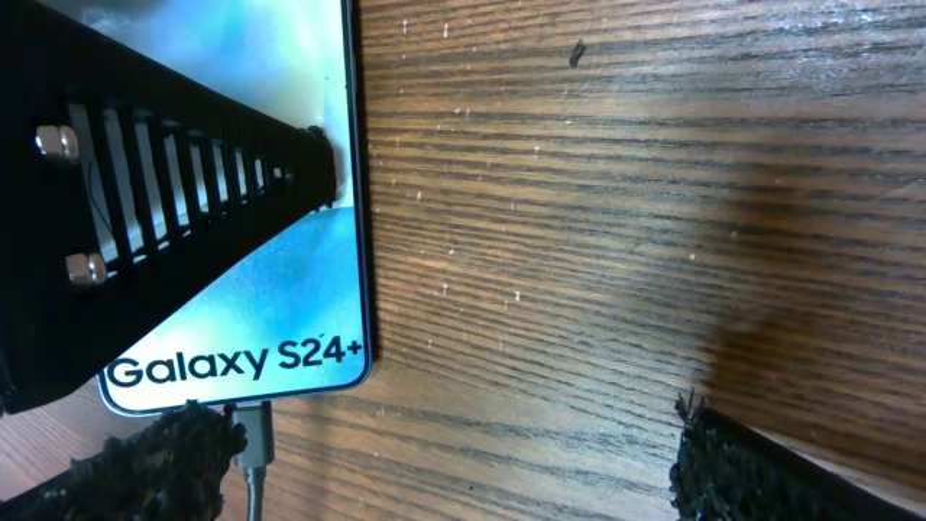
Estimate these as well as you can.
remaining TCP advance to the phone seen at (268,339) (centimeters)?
4.9 cm more.

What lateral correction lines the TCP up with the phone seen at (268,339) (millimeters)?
My estimate is 59 mm left.

